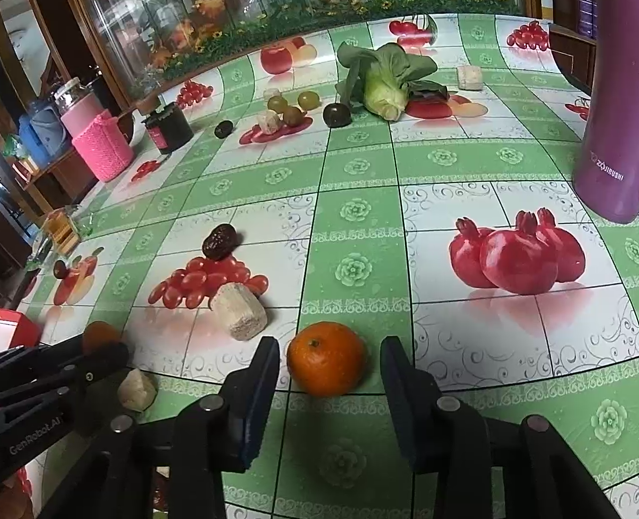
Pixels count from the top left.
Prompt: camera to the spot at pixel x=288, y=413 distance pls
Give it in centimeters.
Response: 12.8

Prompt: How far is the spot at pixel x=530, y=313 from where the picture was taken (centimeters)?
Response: 12.5

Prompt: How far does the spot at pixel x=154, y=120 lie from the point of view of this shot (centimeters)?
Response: 34.8

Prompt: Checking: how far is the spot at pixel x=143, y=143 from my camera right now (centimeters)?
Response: 47.6

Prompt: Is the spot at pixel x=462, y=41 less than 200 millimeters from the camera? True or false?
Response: false

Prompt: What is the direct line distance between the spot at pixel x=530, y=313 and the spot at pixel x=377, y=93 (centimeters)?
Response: 23.3

